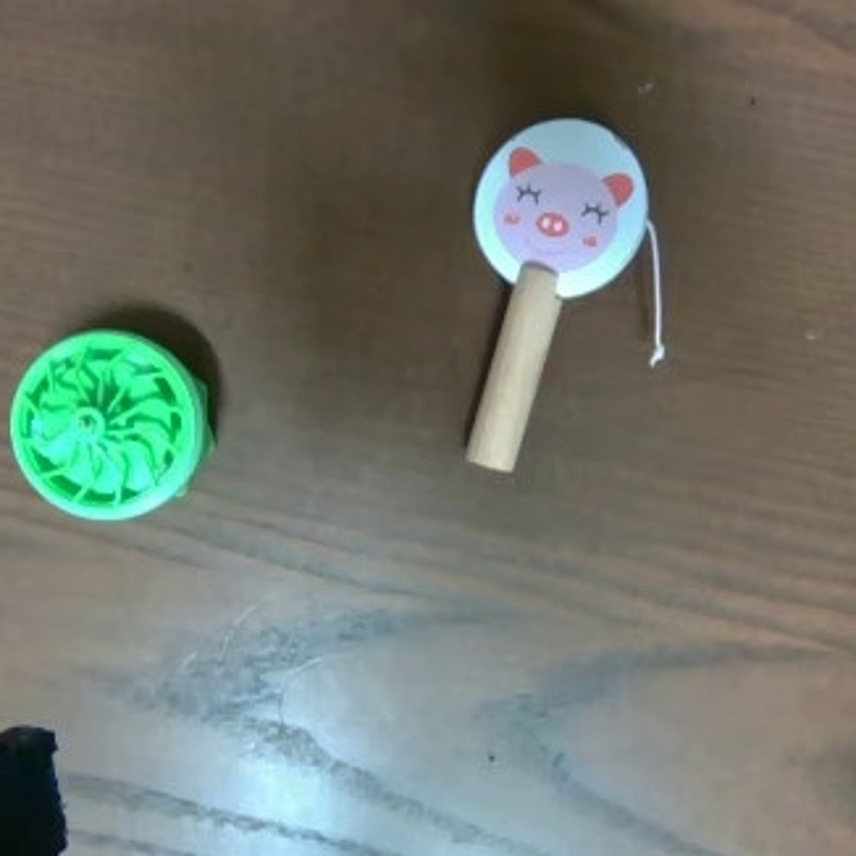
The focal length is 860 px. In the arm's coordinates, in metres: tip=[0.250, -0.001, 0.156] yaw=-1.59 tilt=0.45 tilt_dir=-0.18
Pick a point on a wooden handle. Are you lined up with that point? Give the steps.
Wooden handle: pixel (534, 303)
Where the gripper would land: (410, 576)
Gap right in the picture ≈ 0.033 m
Gap up in the picture ≈ 0.081 m
Picture right, in the arm's axes = (cos(yaw), sin(yaw)) = (cos(-1.59), sin(-1.59)) = (-0.019, -1.000)
Picture up, in the arm's axes = (-sin(yaw), cos(yaw)) = (1.000, -0.019)
Move = gap right × picture right + gap up × picture up = 0.033 × (-0.019, -1.000) + 0.081 × (1.000, -0.019) = (0.080, -0.035) m
New position = tip + move = (0.250, -0.001) + (0.080, -0.035) = (0.330, -0.036) m
Distance to move = √(0.080² + (-0.035)²) = 0.087 m
Lined up (within 0.02 m)? 0.087 ≥ 0.02, so no
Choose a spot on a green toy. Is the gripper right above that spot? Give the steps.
Green toy: pixel (114, 437)
Where the gripper would land: (410, 576)
Gap right in the picture ≈ -0.082 m
Gap up in the picture ≈ 0.041 m
Picture right, in the arm's axes = (cos(yaw), sin(yaw)) = (cos(-1.59), sin(-1.59)) = (-0.019, -1.000)
Picture up, in the arm's axes = (-sin(yaw), cos(yaw)) = (1.000, -0.019)
Move = gap right × picture right + gap up × picture up = -0.082 × (-0.019, -1.000) + 0.041 × (1.000, -0.019) = (0.043, 0.081) m
New position = tip + move = (0.250, -0.001) + (0.043, 0.081) = (0.293, 0.080) m
Distance to move = √(0.043² + 0.081²) = 0.092 m
Lined up (within 0.02 m)? 0.092 ≥ 0.02, so no
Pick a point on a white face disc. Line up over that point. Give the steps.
White face disc: pixel (563, 185)
Where the gripper would land: (410, 576)
Gap right in the picture ≈ 0.041 m
Gap up in the picture ≈ 0.114 m
Picture right, in the arm's axes = (cos(yaw), sin(yaw)) = (cos(-1.59), sin(-1.59)) = (-0.019, -1.000)
Picture up, in the arm's axes = (-sin(yaw), cos(yaw)) = (1.000, -0.019)
Move = gap right × picture right + gap up × picture up = 0.041 × (-0.019, -1.000) + 0.114 × (1.000, -0.019) = (0.113, -0.043) m
New position = tip + move = (0.250, -0.001) + (0.113, -0.043) = (0.363, -0.044) m
Distance to move = √(0.113² + (-0.043)²) = 0.121 m
Already lined up (within 0.02 m)? 0.121 ≥ 0.02, so no
